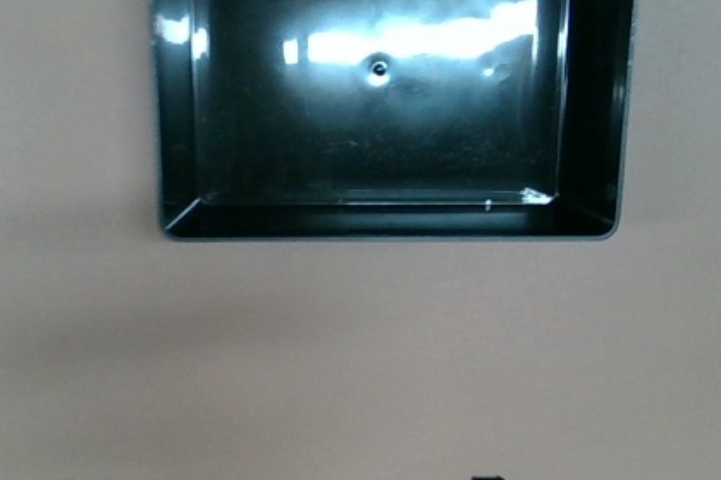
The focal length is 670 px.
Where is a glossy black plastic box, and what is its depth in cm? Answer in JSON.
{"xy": [393, 47], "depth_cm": 52.7}
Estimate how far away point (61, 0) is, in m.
0.52
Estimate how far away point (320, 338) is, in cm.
58.0
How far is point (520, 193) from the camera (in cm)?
55.4
